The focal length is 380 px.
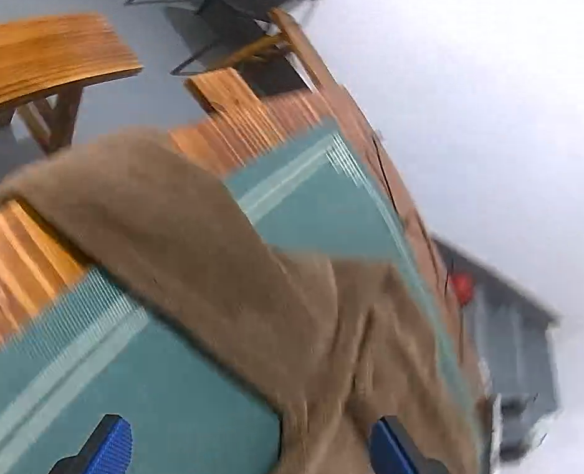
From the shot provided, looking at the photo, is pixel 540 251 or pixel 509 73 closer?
pixel 509 73

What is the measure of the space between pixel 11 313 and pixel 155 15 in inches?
76.71

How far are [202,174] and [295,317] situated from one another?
12.8 cm

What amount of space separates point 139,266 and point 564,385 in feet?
7.576

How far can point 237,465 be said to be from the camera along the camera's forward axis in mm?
208

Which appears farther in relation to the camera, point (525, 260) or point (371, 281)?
point (525, 260)

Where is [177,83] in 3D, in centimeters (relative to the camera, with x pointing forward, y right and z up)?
(151.8, -46.7, 68.4)

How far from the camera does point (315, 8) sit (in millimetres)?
1703

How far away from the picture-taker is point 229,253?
0.256 metres

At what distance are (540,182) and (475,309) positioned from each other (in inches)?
32.29

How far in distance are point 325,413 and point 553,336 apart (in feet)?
8.158

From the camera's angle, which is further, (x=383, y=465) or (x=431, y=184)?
(x=431, y=184)

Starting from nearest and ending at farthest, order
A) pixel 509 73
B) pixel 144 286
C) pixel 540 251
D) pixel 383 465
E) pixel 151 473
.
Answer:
pixel 383 465 → pixel 151 473 → pixel 144 286 → pixel 509 73 → pixel 540 251

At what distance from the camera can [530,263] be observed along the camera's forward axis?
6.432 ft

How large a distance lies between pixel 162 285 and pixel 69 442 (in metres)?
0.107

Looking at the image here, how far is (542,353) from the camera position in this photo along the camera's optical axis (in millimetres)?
1938

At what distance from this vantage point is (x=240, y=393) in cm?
23.5

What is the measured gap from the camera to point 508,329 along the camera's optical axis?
1978mm

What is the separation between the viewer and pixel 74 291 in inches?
6.93

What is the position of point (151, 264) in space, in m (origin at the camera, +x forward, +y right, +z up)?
(0.215, -0.083, -0.014)

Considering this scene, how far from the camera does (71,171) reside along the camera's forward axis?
0.191 meters

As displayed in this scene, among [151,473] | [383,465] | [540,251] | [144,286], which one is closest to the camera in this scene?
[383,465]

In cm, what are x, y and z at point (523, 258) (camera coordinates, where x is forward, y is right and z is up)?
(196.5, 136.2, -5.2)
